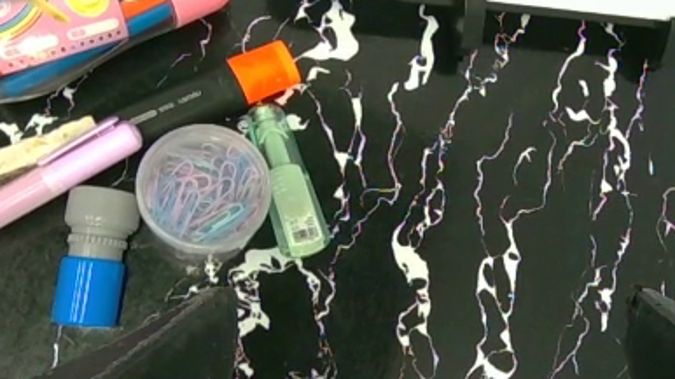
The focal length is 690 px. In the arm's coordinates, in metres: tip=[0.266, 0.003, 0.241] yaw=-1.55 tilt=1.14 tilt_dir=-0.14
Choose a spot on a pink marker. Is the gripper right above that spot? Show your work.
Pink marker: at (114, 138)
Going straight down, the gripper lands at: (290, 352)
Offset right in the image ≈ -0.091 m
Offset up in the image ≈ 0.095 m
Image right, in the arm's axes = (cos(yaw), sin(yaw)) = (cos(-1.55), sin(-1.55)) = (0.021, -1.000)
Image up, in the arm's axes = (-sin(yaw), cos(yaw)) = (1.000, 0.021)
Move = offset right · image right + offset up · image up = -0.091 · (0.021, -1.000) + 0.095 · (1.000, 0.021) = (0.093, 0.093) m
Target = tip + move = (0.266, 0.003) + (0.093, 0.093) = (0.359, 0.096) m
Distance to move = √(0.093² + 0.093²) = 0.132 m
Lined up (within 0.02 m)? 0.132 ≥ 0.02, so no
